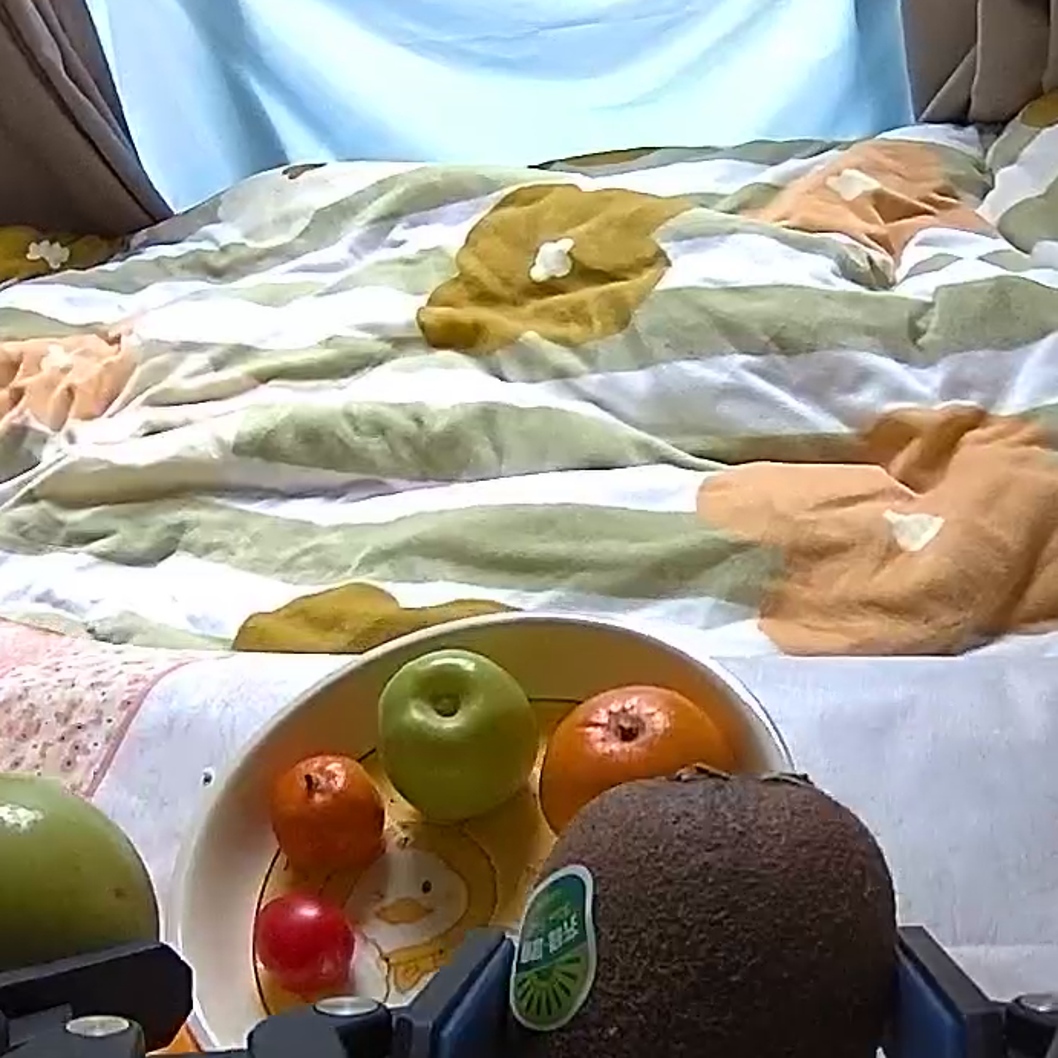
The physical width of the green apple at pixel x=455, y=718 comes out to 5 cm.
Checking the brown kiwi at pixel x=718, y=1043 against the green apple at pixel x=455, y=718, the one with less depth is the brown kiwi.
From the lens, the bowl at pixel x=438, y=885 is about 36 cm away.
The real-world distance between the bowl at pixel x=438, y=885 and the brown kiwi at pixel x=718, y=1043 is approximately 26 cm.
